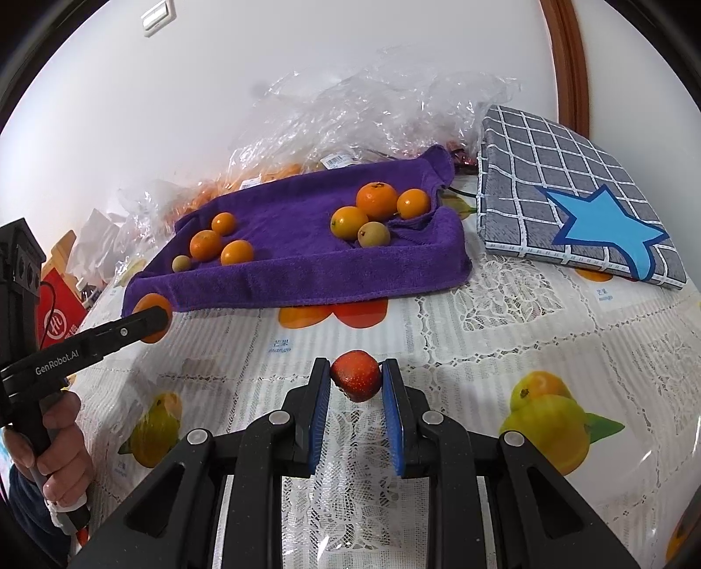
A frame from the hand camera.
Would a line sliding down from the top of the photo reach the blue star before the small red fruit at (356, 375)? Yes.
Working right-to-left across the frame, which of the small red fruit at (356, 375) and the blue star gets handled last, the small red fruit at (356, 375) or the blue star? The small red fruit.
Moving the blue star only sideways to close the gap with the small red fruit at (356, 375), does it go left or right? Left.
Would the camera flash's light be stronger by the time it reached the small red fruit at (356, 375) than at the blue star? Yes.
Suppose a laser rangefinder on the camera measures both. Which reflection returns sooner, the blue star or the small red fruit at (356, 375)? The small red fruit.
